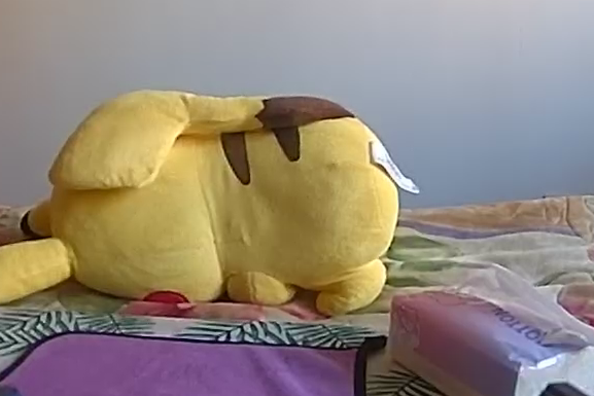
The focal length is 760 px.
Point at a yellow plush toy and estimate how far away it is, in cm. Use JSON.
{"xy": [250, 200], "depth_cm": 79.5}
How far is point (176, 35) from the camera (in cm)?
182.1
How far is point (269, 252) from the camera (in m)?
0.793
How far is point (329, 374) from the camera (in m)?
0.583
